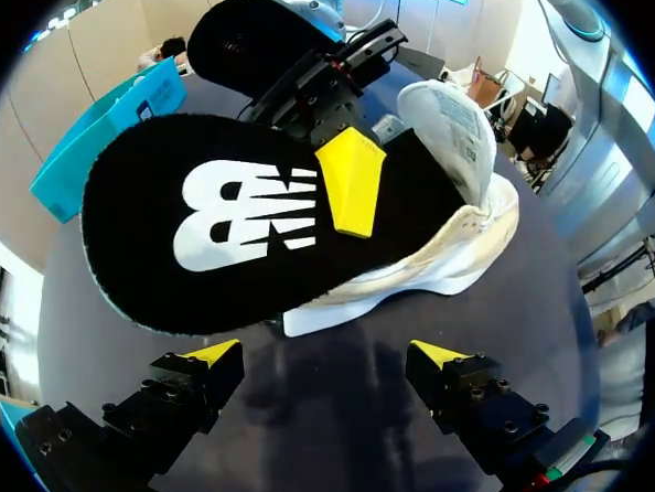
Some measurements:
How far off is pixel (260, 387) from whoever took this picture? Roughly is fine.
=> 16 cm.
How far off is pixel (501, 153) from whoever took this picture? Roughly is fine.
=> 32 cm.
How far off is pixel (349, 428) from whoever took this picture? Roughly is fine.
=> 14 cm.
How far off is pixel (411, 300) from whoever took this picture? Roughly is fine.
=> 20 cm.
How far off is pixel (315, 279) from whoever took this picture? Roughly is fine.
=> 7 cm.
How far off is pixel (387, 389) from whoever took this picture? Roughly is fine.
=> 16 cm.
